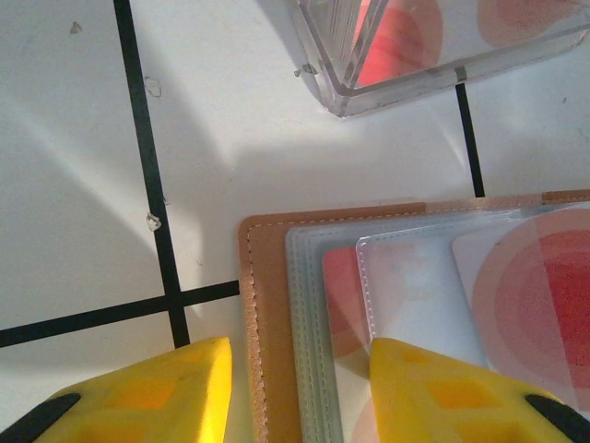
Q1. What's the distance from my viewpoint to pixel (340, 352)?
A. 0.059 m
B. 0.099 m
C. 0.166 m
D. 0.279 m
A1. B.

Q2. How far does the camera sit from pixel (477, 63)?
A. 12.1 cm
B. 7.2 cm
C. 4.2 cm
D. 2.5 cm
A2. A.

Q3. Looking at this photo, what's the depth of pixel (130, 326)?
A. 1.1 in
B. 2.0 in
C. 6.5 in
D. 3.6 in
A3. D.

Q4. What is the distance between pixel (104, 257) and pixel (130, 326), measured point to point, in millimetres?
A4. 18 mm

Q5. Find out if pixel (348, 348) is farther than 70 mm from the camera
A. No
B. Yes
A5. B.

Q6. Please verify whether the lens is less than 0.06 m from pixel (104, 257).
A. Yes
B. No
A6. B.

